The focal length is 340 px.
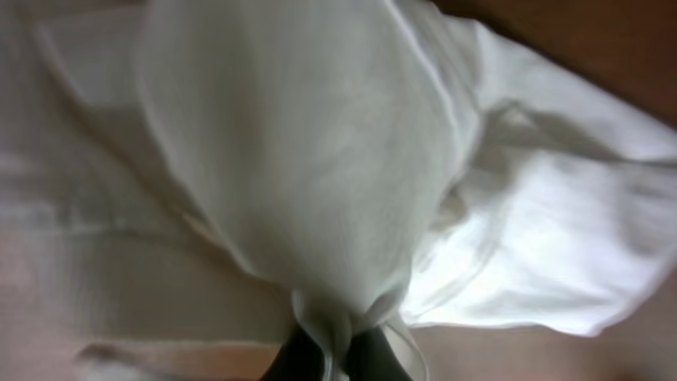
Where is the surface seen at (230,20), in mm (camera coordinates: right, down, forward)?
(-51, -79, 159)

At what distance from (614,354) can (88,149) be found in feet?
1.642

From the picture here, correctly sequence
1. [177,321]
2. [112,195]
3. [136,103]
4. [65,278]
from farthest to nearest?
[177,321], [65,278], [112,195], [136,103]

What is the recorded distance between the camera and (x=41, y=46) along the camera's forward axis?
154mm

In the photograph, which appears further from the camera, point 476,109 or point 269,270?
point 269,270

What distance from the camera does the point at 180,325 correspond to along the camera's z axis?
0.255 m

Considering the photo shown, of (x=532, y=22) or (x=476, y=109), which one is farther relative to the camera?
(x=476, y=109)

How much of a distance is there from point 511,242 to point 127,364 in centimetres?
31.0

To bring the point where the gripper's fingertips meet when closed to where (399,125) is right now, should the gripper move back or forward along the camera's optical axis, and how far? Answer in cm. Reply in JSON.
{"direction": "forward", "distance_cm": 10.0}

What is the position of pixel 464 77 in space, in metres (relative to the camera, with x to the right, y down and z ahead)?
(0.068, -0.062, 0.187)

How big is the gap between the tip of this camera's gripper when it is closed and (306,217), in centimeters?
12.2

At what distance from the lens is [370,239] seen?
22.5 cm

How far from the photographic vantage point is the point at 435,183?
216mm

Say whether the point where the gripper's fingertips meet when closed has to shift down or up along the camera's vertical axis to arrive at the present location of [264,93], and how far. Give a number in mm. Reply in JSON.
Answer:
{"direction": "up", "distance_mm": 84}

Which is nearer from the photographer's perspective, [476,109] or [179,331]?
[476,109]

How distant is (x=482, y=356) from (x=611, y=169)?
20.5 cm

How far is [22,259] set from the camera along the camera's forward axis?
20.8 centimetres

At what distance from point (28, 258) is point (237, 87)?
0.171m

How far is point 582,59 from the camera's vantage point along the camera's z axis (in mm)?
188

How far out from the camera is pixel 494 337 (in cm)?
31.3

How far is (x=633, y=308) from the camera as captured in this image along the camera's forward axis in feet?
1.039

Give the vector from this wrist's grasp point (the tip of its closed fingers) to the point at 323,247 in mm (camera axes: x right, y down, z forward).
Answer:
(-10, 3, 128)

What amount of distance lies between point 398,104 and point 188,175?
124 millimetres

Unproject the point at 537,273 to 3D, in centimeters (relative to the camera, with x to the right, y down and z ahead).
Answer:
(15.4, 6.4, 26.6)

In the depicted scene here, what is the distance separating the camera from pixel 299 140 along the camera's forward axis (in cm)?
19.2

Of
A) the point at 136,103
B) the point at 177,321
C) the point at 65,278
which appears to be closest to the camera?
the point at 136,103

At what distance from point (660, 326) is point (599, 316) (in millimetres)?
94
